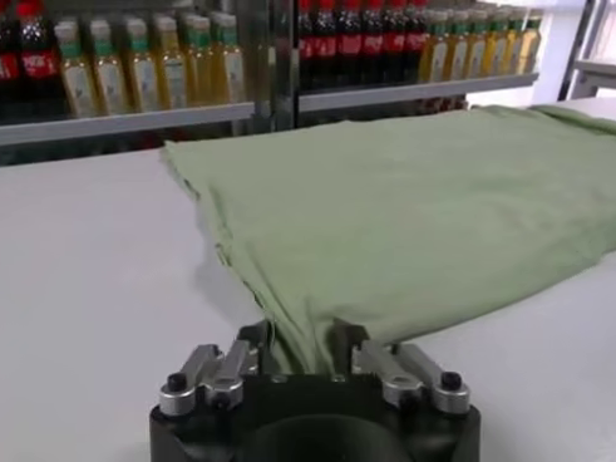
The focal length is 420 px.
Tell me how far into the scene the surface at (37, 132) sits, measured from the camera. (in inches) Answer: 33.8 inches
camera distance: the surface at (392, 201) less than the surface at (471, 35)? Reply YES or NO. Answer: YES
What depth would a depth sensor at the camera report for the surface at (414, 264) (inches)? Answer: 11.9 inches
